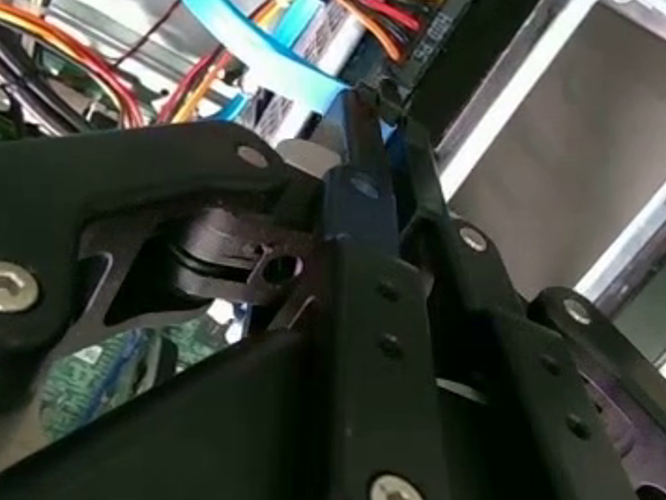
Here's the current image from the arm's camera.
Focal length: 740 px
farther from camera (the surface at (369, 429) vs the surface at (651, 199)): surface at (651, 199)
farther from camera (the surface at (234, 463) vs the surface at (204, 210)): surface at (204, 210)
farther from camera (the surface at (4, 416) vs the surface at (541, 51)): surface at (541, 51)
the surface at (515, 40) camera depth (centimeters): 16.5
real distance the surface at (541, 51) to the surface at (234, 463) (centimeters): 12.7
the surface at (515, 40) to the surface at (204, 210) dist (centimeters): 9.4
distance the surface at (369, 429) to the surface at (651, 199) (centimeters): 12.6
